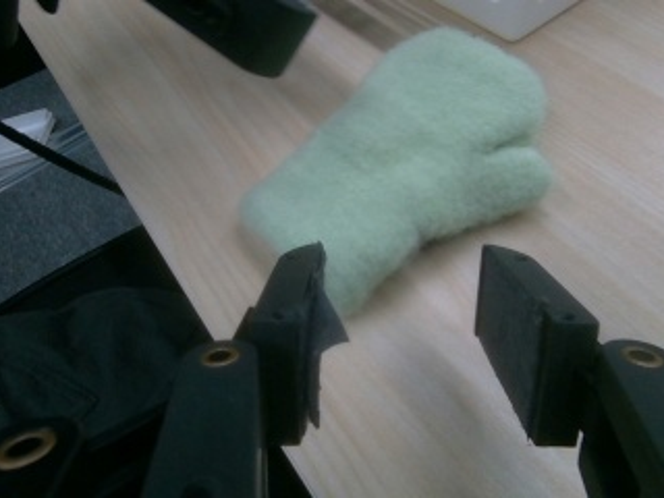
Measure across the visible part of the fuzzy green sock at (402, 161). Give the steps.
True size: about 6.0 cm
Opposite edges: (345, 105), (467, 226)
Size in pixels = sqrt((467 - 345)^2 + (226 - 105)^2) = 172 px
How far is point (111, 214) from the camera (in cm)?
101.3
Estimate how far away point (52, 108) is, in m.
1.185
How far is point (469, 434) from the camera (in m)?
0.120
